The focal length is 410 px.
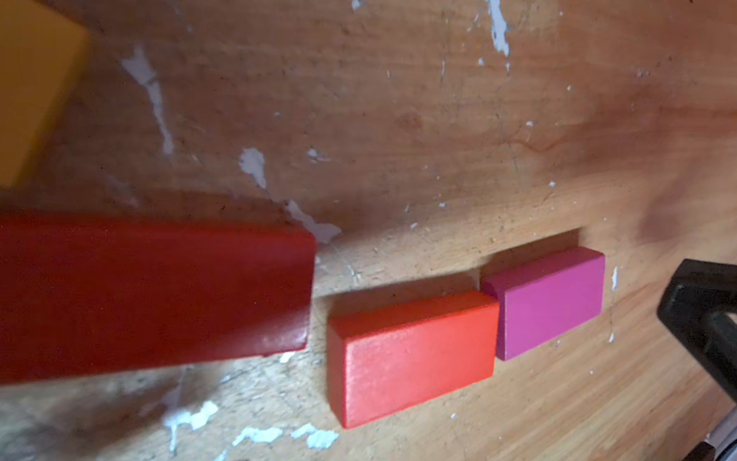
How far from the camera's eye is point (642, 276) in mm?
206

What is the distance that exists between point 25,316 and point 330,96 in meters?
0.08

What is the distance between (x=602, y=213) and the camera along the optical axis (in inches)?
7.08

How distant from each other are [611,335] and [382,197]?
0.525 ft

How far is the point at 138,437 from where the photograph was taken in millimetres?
116

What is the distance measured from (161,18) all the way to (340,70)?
4.0 cm

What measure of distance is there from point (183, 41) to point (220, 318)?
0.06 m

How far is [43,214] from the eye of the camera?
0.10 m

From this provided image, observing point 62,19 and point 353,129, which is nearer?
point 62,19

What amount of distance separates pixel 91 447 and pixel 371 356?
6.7cm

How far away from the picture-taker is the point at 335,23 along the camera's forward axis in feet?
0.38

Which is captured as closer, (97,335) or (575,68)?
(97,335)

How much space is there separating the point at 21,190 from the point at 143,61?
0.03 meters

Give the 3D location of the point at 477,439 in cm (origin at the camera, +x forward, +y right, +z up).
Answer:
(17.0, 4.7, -8.4)

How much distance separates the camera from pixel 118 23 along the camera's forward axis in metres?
0.10

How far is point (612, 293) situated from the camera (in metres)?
0.20

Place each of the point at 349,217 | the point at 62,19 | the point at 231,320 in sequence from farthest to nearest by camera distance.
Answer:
the point at 349,217
the point at 231,320
the point at 62,19

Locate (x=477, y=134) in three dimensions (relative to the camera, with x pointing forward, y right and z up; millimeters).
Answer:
(141, 38, 31)

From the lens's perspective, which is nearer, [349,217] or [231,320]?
[231,320]

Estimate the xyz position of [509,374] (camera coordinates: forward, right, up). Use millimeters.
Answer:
(172, 62, -59)

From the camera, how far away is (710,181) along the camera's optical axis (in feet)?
0.73

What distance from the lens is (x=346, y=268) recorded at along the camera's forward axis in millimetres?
130

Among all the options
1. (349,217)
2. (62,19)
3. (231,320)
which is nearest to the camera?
(62,19)
